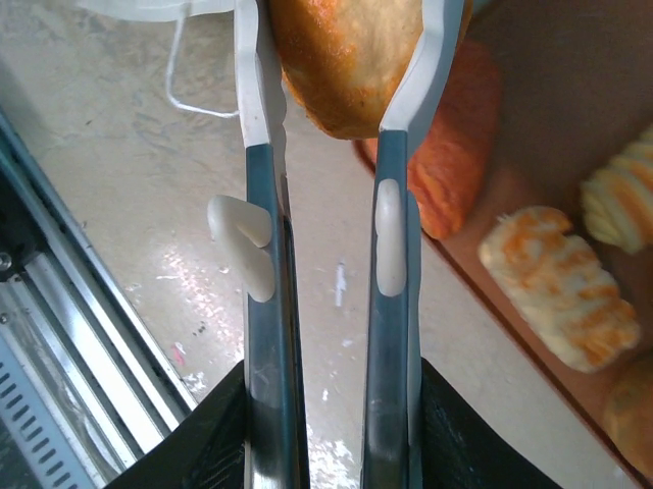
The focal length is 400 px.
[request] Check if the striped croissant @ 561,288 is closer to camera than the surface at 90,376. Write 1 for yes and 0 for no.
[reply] 1
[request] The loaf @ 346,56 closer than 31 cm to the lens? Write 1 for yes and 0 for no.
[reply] 1
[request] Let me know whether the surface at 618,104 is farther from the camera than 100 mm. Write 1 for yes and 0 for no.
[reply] 1
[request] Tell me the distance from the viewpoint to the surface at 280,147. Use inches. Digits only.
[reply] 4.0
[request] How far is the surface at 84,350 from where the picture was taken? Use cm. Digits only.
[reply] 33.4
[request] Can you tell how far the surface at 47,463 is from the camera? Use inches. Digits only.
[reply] 13.0
